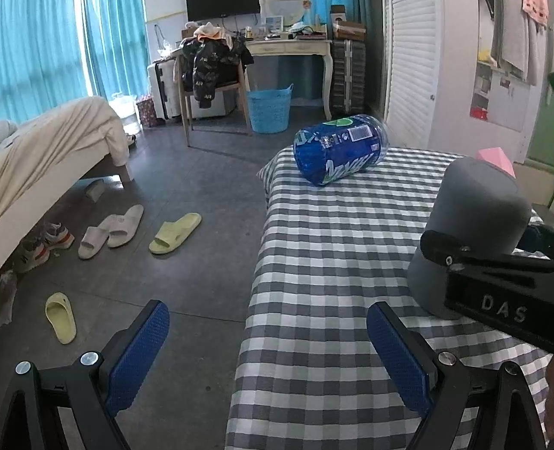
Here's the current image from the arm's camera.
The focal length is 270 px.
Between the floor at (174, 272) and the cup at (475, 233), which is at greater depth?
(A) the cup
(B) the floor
B
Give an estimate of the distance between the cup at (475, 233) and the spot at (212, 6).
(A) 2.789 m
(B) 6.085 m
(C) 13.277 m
A
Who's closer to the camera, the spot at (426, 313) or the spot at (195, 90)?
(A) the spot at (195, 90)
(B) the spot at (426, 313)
B
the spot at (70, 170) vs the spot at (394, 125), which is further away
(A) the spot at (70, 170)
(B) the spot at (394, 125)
B
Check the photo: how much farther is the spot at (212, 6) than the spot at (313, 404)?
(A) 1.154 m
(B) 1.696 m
B
